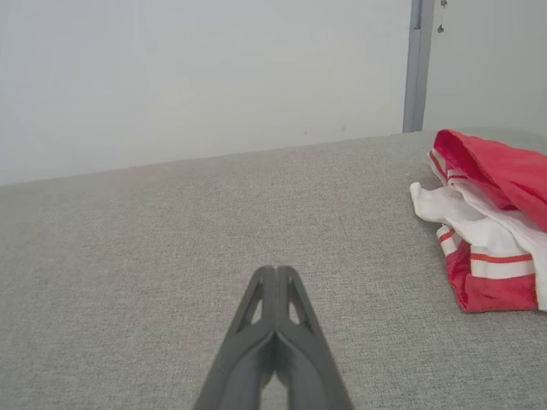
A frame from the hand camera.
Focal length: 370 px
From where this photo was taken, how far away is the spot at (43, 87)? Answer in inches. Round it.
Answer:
22 inches
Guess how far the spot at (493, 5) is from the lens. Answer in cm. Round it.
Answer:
59 centimetres
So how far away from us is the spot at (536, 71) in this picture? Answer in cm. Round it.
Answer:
65 centimetres
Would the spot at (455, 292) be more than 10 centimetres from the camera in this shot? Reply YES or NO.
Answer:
YES
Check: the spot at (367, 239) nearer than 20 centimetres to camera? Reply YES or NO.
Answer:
NO
